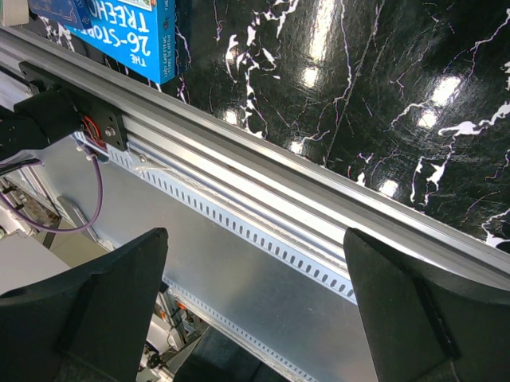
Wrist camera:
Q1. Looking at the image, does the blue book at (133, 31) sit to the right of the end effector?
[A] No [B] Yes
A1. [A]

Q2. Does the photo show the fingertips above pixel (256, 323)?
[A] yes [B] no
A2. [A]

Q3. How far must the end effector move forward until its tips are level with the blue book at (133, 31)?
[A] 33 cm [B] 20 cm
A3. [B]

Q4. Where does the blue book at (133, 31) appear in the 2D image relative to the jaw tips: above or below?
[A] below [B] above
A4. [B]

